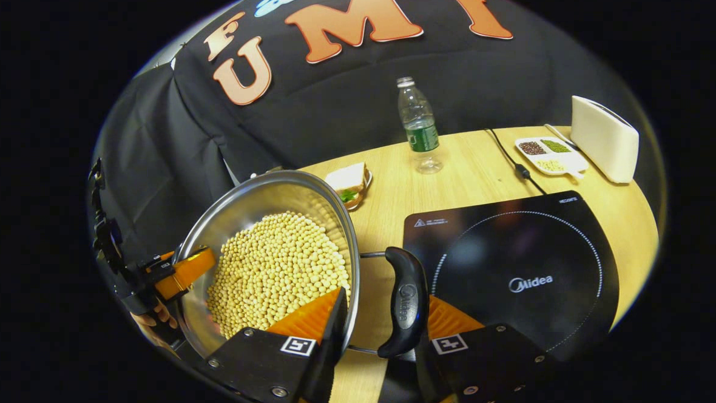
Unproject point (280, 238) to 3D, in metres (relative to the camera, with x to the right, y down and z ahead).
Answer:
(-0.099, 0.053, 0.230)

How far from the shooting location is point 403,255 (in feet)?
0.384

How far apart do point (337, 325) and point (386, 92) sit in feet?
2.071

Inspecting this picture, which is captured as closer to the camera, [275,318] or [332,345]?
[332,345]

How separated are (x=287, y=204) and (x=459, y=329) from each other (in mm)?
234

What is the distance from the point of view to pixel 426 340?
0.066 metres

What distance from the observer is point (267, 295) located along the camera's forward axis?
0.176m

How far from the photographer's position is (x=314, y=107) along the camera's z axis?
595mm

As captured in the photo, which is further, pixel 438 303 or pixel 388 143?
pixel 388 143

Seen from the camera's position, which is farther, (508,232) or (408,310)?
(508,232)

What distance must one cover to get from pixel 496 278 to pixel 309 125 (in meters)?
0.728

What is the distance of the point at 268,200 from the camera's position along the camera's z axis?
0.798 ft

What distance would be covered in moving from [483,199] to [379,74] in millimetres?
490

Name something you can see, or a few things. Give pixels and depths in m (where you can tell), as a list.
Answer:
- wooden table (467, 176): 0.345 m
- white box-shaped appliance (604, 139)
- black induction cooktop (522, 267): 0.127 m
- water bottle (420, 128)
- pot (267, 192): 0.234 m
- plate (369, 180): 0.449 m

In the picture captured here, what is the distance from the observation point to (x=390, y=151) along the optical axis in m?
0.568

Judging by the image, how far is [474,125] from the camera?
20.18 inches

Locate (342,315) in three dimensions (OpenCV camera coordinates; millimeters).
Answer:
(-11, 81, 103)

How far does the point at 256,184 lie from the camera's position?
0.230m
